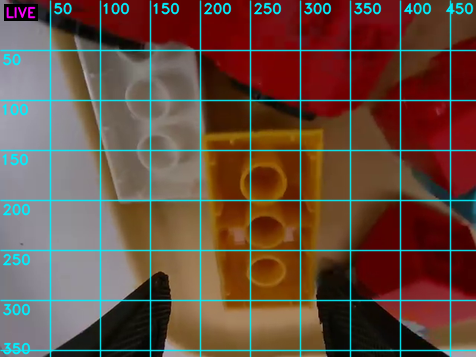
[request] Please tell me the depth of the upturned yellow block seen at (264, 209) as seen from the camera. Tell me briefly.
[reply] Around 8.9 cm.
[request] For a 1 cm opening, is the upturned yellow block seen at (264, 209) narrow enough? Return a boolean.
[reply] false
